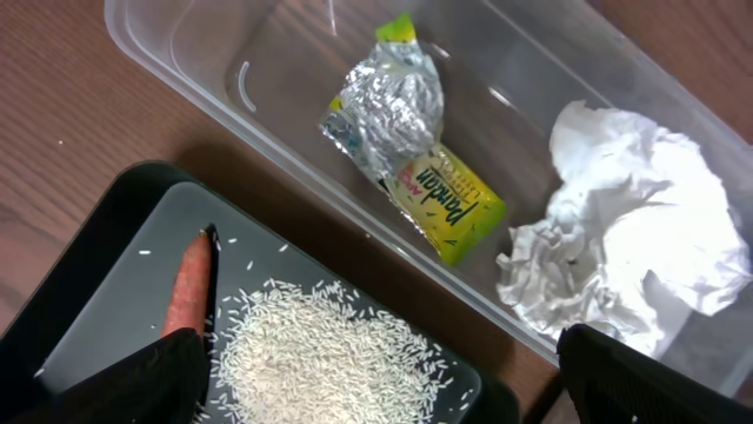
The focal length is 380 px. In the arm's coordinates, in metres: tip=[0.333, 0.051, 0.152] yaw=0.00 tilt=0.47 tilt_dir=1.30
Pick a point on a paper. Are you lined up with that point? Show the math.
Paper: at (637, 231)
Going straight down, the gripper lands at: (345, 261)
Gap right in the image ~ 0.156 m
Gap up in the image ~ 0.024 m
Image right, in the arm's axes = (cos(yaw), sin(yaw)) = (cos(0.00), sin(0.00)) = (1.000, 0.000)
Image up, in the arm's axes = (-sin(yaw), cos(yaw)) = (0.000, 1.000)
Move = gap right * image right + gap up * image up = 0.156 * (1.000, 0.000) + 0.024 * (0.000, 1.000) = (0.156, 0.024) m
Target = tip + move = (0.333, 0.051) + (0.156, 0.024) = (0.489, 0.075) m
Distance to move = sqrt(0.156**2 + 0.024**2) = 0.158 m
Lined up (within 0.02 m)? 0.158 >= 0.02, so no
